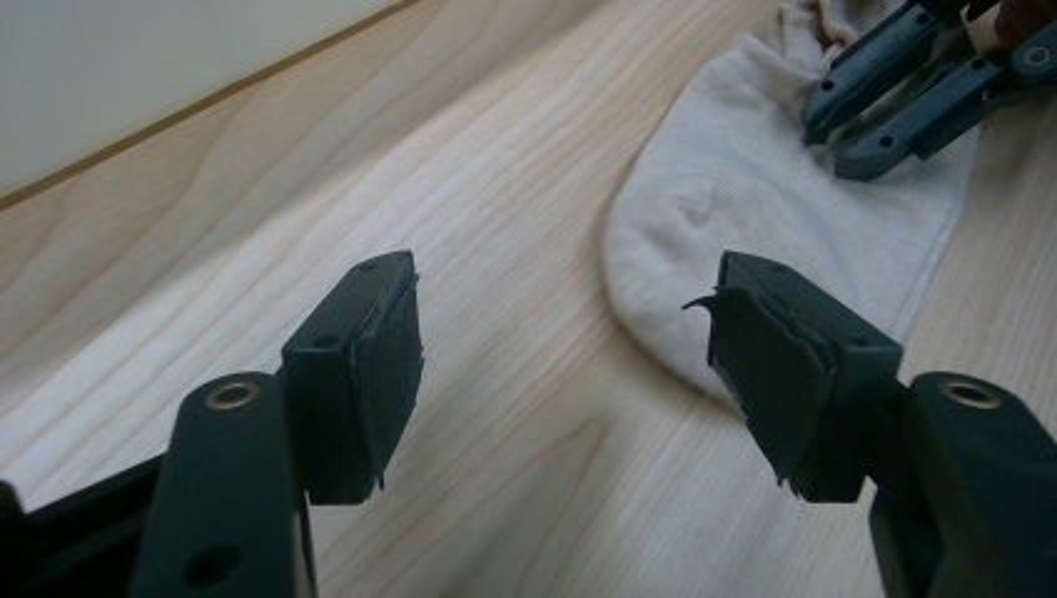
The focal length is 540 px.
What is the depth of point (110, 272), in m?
0.121
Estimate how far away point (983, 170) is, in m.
0.189
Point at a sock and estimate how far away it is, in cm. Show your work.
Position in the image: (731, 188)
Opposite edges: (663, 119), (932, 271)
Apparent size = √((932 − 663)² + (271 − 119)²) = 309 px
Real size ≈ 9.3 cm
Distance from the camera = focal length × real size ÷ apparent size = 540 × 9.3 ÷ 309 = 16.3 cm
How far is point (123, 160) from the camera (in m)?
0.135
